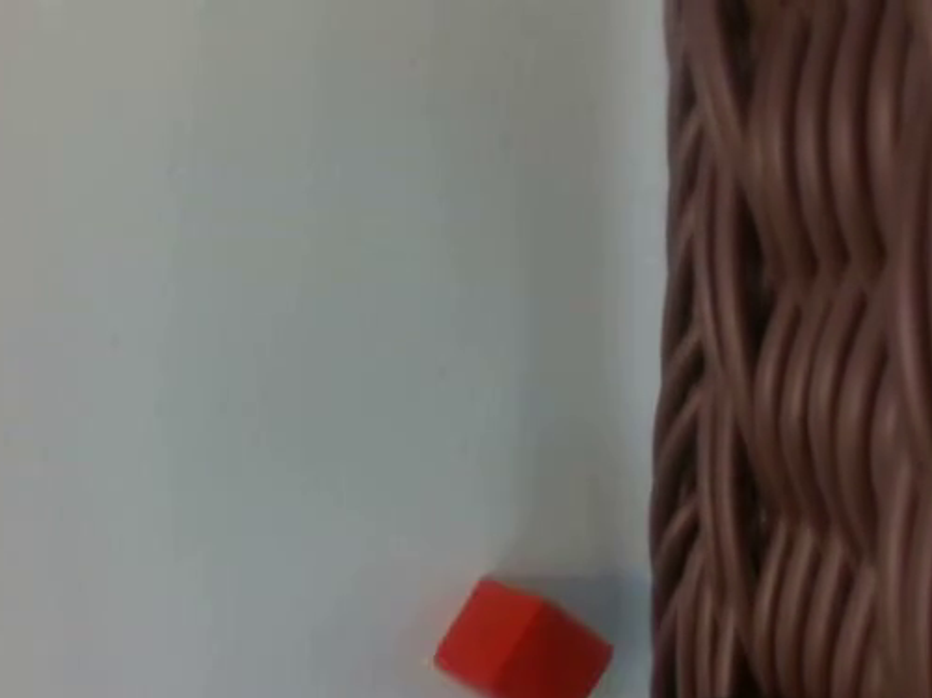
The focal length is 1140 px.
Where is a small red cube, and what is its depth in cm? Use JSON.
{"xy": [519, 656], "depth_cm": 30.3}
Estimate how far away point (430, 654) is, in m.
0.33
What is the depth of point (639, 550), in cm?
35.7
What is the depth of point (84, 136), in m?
0.27
